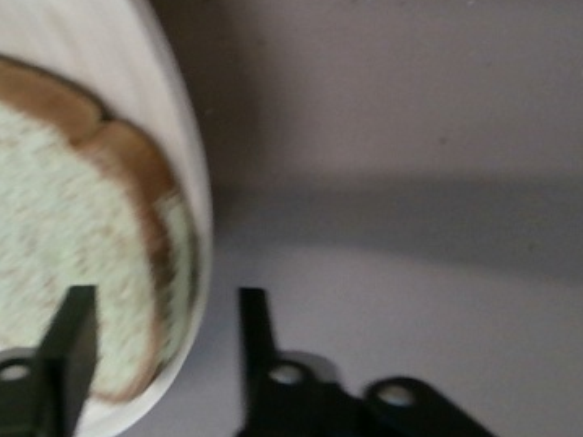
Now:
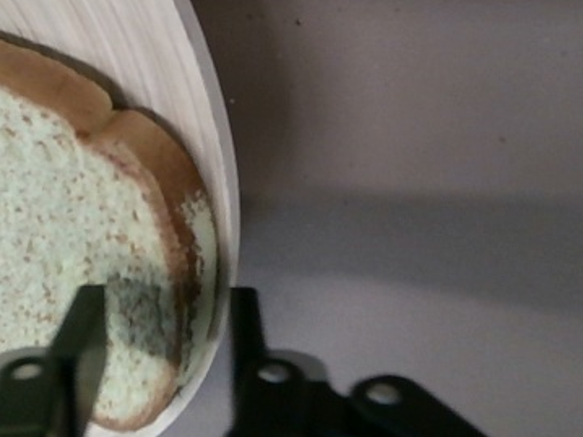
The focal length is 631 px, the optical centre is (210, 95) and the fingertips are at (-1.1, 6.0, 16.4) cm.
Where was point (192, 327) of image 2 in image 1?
[171, 305]
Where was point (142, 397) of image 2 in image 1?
[130, 371]
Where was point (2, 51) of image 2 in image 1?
[5, 72]
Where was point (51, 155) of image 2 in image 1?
[47, 161]
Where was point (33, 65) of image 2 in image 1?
[31, 85]
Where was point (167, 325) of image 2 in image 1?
[148, 304]
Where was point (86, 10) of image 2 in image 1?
[75, 37]
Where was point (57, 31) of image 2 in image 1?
[52, 54]
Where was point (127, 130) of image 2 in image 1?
[111, 138]
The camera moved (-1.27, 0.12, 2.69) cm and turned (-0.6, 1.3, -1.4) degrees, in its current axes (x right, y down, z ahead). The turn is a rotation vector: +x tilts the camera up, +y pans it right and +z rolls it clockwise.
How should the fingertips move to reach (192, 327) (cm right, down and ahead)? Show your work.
Match in image 1: (171, 305)
Lens distortion: small
Corrected for the turn = (171, 305) rotated by (0.6, -1.3, 1.4) degrees = (152, 297)
Disparity in x = 152 - 192 = -40 px
Pixels from centre = 152 - 210 = -58 px
Depth = (focal length * move right - pixels from centre * move ahead) / disparity = (631 * (-1.27) - (-58) * 2.69) / (-40) = (-801.37 - (-156.02)) / (-40) = -645.35 / (-40) = 16.1 cm
Right of the camera = (x - centre x) * depth / focal length = (192 - 210) * 16.1 / 631 = -0.5 cm
Down from the camera = (y - centre y) * depth / focal length = (327 - 95) * 16.1 / 631 = 5.9 cm
Offset = (right, down, depth) - fingertips = (-0.5, 5.9, 16.1) - (-1.1, 6.0, 16.4) = (0.6, -0.1, -0.3) cm
Is that point where the fingertips would close? yes
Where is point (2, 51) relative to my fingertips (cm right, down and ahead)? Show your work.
Match in image 1: (5, 72)
Lens distortion: small, but there's too little parallax to triangulate reliably
Depth ~ 17.1 cm
Right of the camera = (x - centre x) * depth / focal length = (2 - 210) * 17.1 / 631 = -5.6 cm
Down from the camera = (y - centre y) * depth / focal length = (51 - 95) * 17.1 / 631 = -1.2 cm
Offset = (right, down, depth) - fingertips = (-5.6, -1.2, 17.1) - (-1.1, 6.0, 16.4) = (-4.5, -7.2, 0.7) cm
Is that point where the fingertips would close? no
